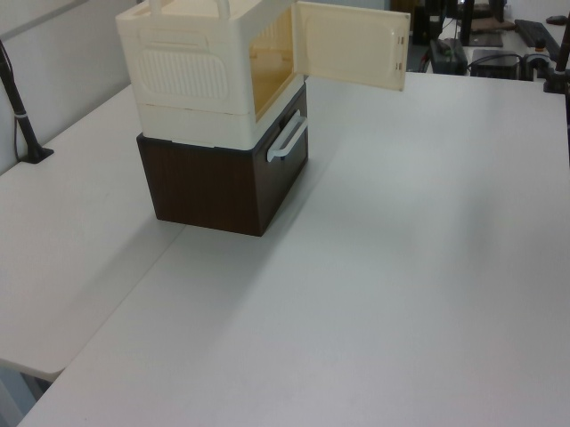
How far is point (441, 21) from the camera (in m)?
1.031
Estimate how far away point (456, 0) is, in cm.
108.5
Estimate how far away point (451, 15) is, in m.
1.108
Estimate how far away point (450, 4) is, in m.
1.095
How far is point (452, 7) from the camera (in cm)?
109.7
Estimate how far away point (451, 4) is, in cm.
109.4
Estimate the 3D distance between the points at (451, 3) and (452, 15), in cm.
2.5
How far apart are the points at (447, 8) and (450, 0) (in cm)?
1.7
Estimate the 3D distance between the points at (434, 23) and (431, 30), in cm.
1.5
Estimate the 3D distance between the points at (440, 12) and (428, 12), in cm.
2.4
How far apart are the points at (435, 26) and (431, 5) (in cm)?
3.8
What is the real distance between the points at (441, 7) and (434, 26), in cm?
3.6
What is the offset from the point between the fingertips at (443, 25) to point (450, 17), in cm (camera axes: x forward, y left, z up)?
2.8, -2.1, 2.6
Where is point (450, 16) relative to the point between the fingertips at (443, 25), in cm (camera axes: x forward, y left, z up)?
2.7, -2.1, 2.8
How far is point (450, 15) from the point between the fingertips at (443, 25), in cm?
4.4
